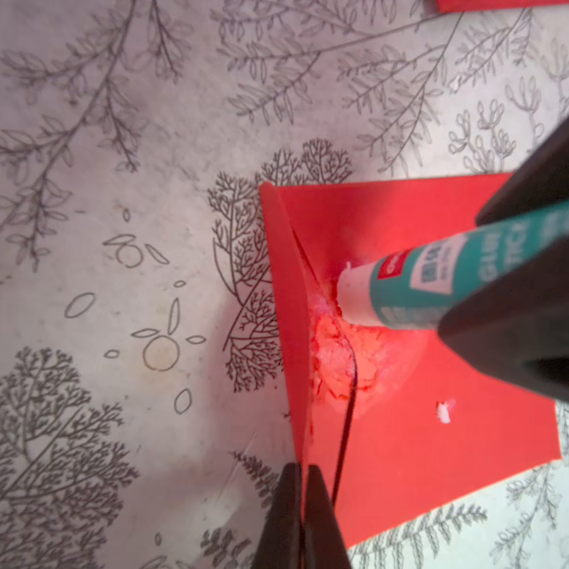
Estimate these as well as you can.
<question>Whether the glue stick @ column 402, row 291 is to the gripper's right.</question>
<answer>yes</answer>
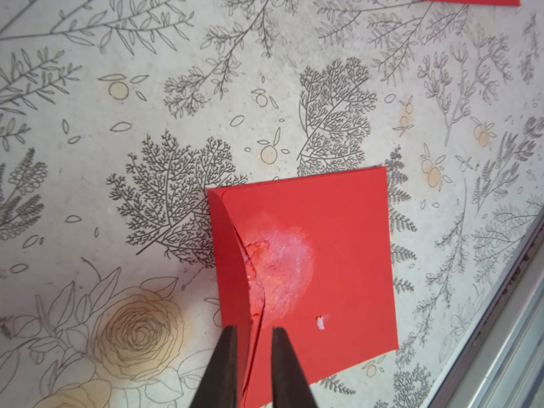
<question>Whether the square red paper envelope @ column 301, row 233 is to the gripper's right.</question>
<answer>yes</answer>
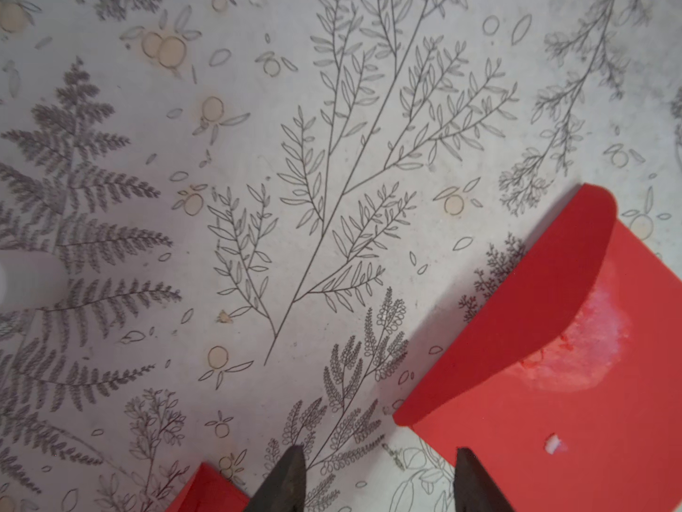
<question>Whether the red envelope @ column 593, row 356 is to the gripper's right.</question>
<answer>yes</answer>
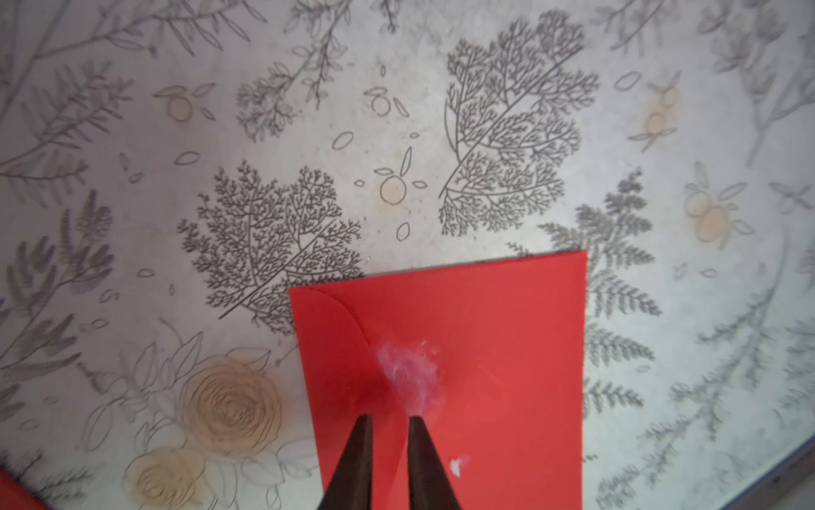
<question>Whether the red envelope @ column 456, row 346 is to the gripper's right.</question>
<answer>yes</answer>
